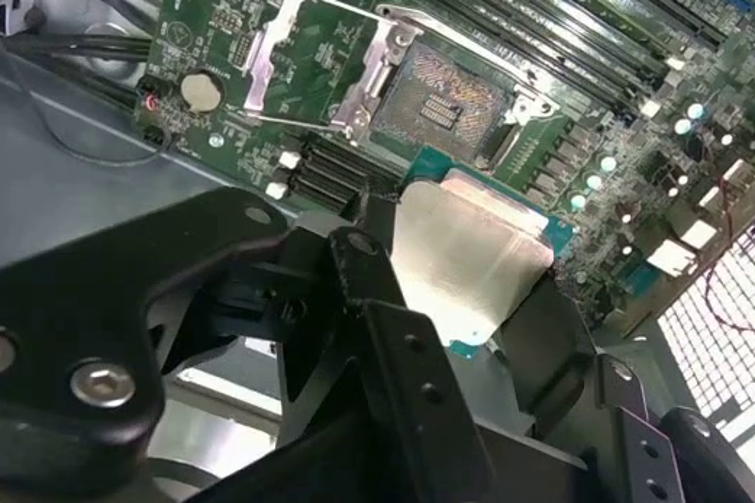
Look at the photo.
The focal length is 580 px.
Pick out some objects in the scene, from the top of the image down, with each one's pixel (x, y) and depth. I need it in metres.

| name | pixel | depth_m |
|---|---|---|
| black cable | [125, 99] | 0.315 |
| metal CPU socket | [431, 100] | 0.293 |

